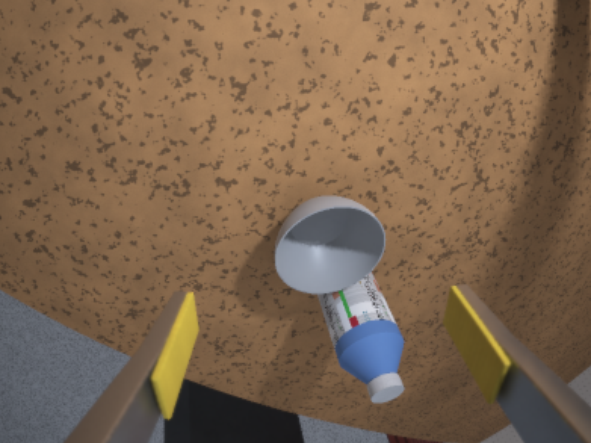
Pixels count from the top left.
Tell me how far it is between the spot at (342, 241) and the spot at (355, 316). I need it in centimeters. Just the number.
7.7

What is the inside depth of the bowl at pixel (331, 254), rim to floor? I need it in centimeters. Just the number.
4.5

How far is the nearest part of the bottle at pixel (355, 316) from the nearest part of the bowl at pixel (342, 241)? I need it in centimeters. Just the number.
0.6

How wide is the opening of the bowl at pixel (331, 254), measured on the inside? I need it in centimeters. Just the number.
9.5

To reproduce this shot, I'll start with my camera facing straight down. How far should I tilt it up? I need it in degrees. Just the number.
38

